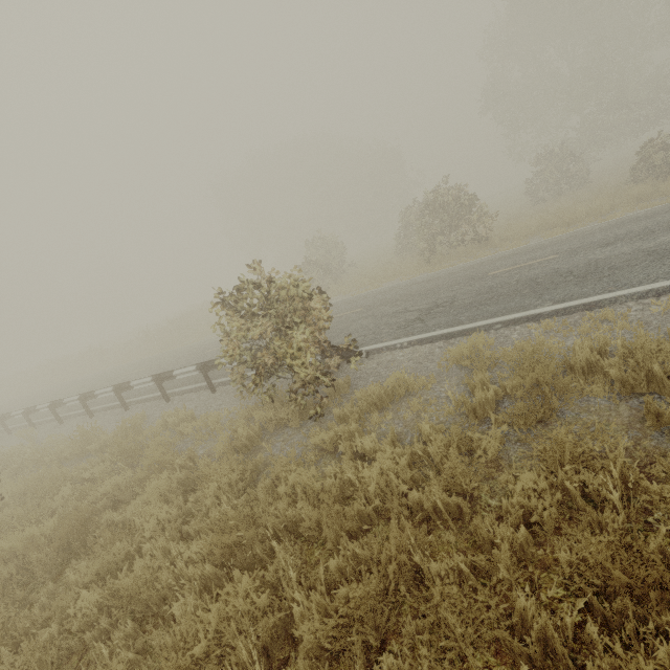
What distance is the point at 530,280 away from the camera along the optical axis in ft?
26.8

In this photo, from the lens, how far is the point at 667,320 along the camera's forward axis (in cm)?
498

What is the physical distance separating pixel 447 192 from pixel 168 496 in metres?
16.7

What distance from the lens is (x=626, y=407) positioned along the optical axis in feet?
12.2

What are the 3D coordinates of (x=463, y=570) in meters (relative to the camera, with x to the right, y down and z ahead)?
(1.04, 1.91, 2.72)

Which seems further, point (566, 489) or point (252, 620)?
point (566, 489)

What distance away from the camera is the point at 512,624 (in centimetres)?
245

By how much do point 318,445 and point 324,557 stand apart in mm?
1645

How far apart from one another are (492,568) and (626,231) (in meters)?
10.2

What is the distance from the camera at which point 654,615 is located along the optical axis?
2062mm

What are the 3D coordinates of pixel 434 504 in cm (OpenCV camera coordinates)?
(102, 173, 343)

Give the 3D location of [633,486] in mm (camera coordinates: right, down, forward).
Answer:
(2614, 1323, 2930)

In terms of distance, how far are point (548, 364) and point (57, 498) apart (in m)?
8.81

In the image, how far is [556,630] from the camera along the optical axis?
87.8 inches

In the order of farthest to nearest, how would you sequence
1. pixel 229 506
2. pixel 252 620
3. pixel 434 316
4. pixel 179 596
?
pixel 434 316 → pixel 229 506 → pixel 179 596 → pixel 252 620

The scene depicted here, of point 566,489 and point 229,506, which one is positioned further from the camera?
point 229,506

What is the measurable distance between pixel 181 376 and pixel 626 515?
33.6ft

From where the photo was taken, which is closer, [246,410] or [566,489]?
[566,489]

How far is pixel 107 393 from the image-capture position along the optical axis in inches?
463

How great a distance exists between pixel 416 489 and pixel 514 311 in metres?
4.86

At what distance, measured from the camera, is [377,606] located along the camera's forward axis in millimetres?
2539

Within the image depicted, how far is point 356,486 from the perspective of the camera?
13.3ft

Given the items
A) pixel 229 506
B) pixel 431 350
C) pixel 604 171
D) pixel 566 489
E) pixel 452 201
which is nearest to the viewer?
pixel 566 489
